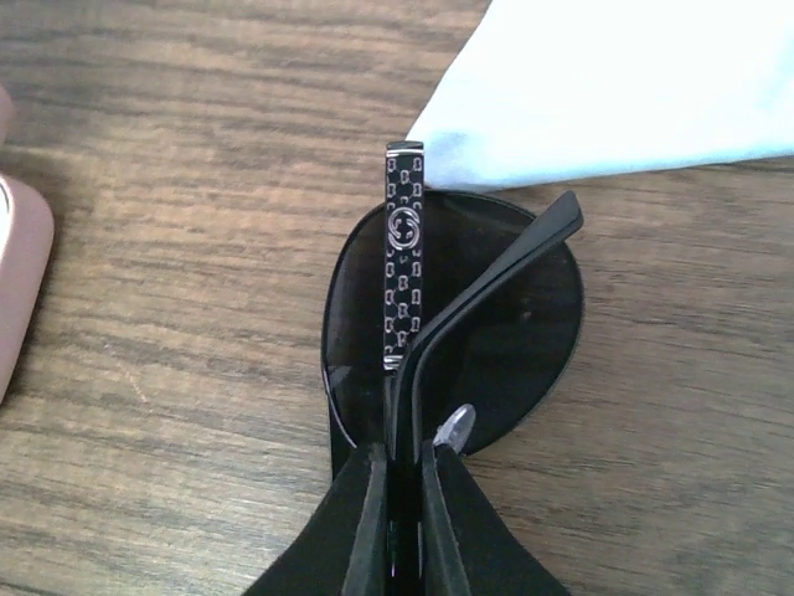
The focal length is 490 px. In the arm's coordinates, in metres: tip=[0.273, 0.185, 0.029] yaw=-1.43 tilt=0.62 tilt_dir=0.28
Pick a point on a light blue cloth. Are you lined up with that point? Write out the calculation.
Light blue cloth: at (563, 90)
Where the gripper would land if it went straight down: (402, 472)
Error right in the picture ≈ 0.039 m
Error up in the picture ≈ 0.089 m
Picture right, in the arm's axes = (cos(yaw), sin(yaw)) = (cos(-1.43), sin(-1.43)) = (0.140, -0.990)
Picture up, in the arm's axes = (-sin(yaw), cos(yaw)) = (0.990, 0.140)
Move = error right × picture right + error up × picture up = 0.039 × (0.140, -0.990) + 0.089 × (0.990, 0.140) = (0.094, -0.026) m
New position = tip + move = (0.273, 0.185) + (0.094, -0.026) = (0.367, 0.159) m
Distance to move = √(0.094² + (-0.026)²) = 0.098 m
Lined up (within 0.02 m)? 0.098 ≥ 0.02, so no
